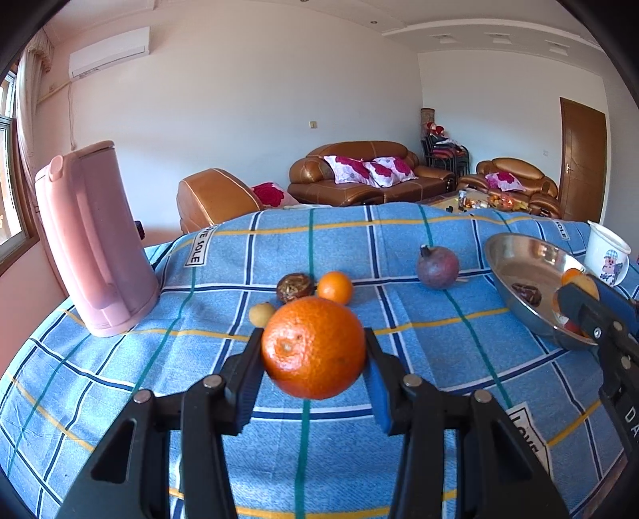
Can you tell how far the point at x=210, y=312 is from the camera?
0.260m

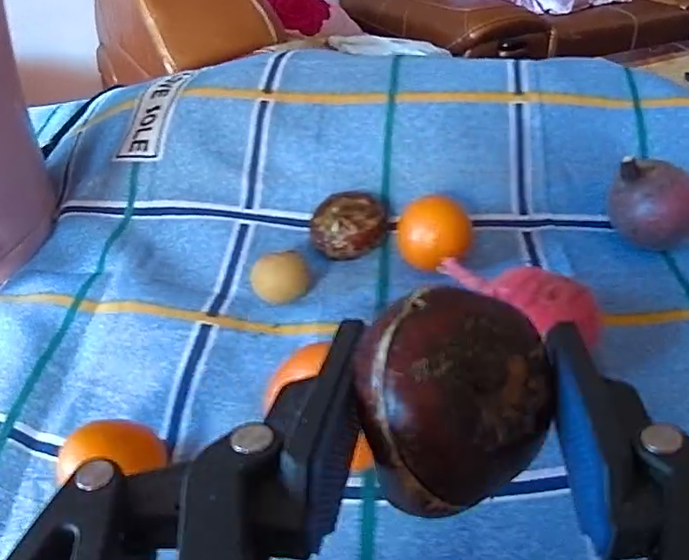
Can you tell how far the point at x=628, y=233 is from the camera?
0.257m

